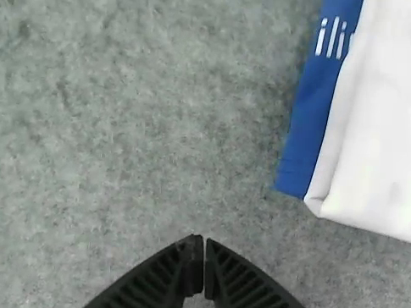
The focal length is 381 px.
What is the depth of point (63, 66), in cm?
22.0
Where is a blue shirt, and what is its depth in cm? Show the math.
Position in the image: (319, 99)
Edge pixels: (299, 84), (333, 93)
Apparent size = sqrt((333 - 299)^2 + (93 - 84)^2) = 35 px
Physical size ≈ 1.9 cm
Depth = focal length * physical size / apparent size = 381 * 1.9 / 35 = 20.7 cm
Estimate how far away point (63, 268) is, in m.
0.24
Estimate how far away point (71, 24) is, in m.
0.22
